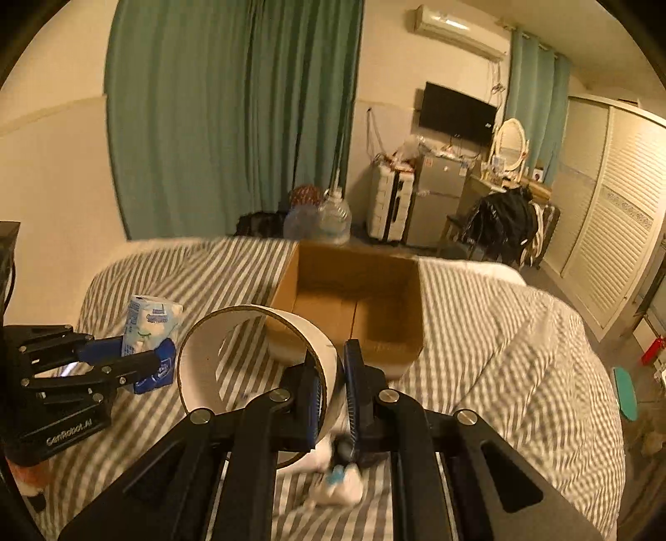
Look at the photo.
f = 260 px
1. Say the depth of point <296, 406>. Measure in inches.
Approximately 3.0in.
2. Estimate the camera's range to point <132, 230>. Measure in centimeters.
Approximately 76.8cm.
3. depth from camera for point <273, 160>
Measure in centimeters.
Approximately 206.0cm.
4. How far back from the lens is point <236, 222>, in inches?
Approximately 78.3in.
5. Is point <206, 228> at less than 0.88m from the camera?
No.
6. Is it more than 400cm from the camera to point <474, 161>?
No.
